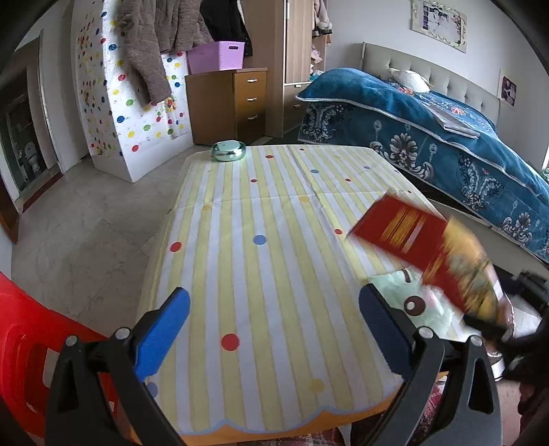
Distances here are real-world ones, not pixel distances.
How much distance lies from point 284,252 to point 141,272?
0.71 m

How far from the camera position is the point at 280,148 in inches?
16.81

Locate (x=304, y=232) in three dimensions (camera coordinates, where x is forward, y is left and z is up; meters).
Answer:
(0.246, -0.036, -0.001)

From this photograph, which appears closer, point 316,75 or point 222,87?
point 222,87

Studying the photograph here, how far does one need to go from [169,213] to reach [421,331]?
0.31 metres

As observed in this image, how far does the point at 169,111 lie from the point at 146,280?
143.6 cm

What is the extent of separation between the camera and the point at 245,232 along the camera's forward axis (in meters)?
0.24

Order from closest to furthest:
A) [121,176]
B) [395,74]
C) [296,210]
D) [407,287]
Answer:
[407,287]
[296,210]
[121,176]
[395,74]

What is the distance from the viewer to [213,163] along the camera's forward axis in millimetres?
374

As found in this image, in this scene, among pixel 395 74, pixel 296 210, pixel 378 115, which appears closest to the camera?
pixel 296 210

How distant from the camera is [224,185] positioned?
0.32 m

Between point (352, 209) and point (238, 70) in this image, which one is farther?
point (238, 70)

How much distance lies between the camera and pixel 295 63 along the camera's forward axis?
1.31m

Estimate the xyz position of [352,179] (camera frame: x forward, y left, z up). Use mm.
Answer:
(342, -136, 91)

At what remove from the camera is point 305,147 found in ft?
1.43

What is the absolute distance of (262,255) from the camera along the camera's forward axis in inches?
8.70

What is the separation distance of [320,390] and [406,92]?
2177 mm

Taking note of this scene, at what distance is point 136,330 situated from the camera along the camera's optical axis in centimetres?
6.5

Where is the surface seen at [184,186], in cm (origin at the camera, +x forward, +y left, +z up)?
(32.1, 14.8, 7.5)

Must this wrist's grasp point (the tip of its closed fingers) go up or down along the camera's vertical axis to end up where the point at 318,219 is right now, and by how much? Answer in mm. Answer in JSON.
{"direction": "up", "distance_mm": 51}

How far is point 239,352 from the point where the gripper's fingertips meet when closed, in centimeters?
6.9

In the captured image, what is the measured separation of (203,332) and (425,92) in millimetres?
2395

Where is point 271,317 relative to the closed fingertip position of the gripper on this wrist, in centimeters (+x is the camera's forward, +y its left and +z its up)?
(4.0, 0.2, -3.8)

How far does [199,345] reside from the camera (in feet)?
0.49

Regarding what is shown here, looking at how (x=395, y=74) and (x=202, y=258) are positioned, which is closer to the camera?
(x=202, y=258)

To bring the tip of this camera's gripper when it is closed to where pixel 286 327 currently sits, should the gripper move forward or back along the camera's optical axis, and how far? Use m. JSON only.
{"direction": "forward", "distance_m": 0.034}

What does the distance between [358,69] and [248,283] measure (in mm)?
2635
